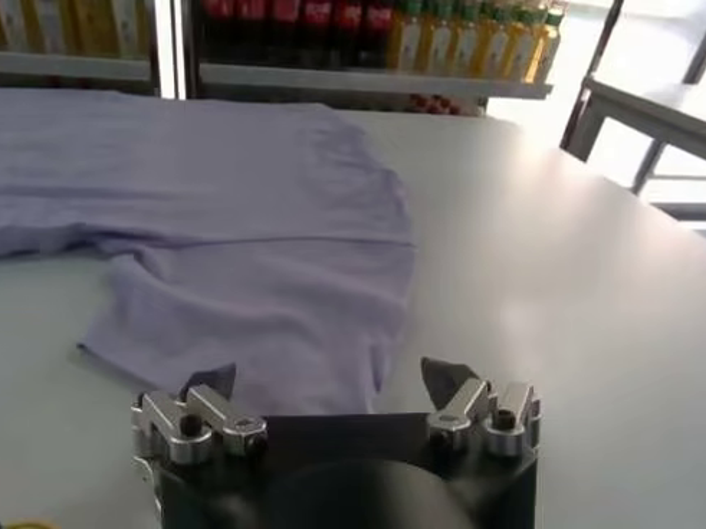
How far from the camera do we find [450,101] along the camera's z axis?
4.547 feet

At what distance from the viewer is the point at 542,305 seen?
32.4 cm

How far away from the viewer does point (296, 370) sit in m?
0.24

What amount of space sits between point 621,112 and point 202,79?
888 millimetres

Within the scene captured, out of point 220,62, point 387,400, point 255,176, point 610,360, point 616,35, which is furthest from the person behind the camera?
point 616,35

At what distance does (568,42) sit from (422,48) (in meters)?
0.99

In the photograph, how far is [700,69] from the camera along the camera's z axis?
6.778 ft

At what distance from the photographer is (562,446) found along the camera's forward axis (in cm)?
23.1

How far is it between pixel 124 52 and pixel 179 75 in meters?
0.15

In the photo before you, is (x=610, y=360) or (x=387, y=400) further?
(x=610, y=360)

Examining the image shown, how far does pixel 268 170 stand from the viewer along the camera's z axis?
0.43 m

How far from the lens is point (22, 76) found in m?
1.08

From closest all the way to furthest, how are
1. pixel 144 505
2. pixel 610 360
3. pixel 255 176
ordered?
pixel 144 505 → pixel 610 360 → pixel 255 176

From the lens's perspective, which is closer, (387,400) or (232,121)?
(387,400)

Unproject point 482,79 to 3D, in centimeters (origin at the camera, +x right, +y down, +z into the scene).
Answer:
(31.4, -45.2, 119.2)

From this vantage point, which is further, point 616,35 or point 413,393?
point 616,35

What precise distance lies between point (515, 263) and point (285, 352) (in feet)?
0.65

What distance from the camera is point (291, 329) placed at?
0.26 m

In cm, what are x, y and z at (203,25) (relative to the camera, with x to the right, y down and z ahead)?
(-31.6, -50.4, 98.5)

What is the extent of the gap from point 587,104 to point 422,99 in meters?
0.44

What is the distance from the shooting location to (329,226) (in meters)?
0.37

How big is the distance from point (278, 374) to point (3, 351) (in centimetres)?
13.6

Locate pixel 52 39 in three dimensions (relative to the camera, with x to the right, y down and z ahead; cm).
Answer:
(-61.4, -45.9, 93.0)
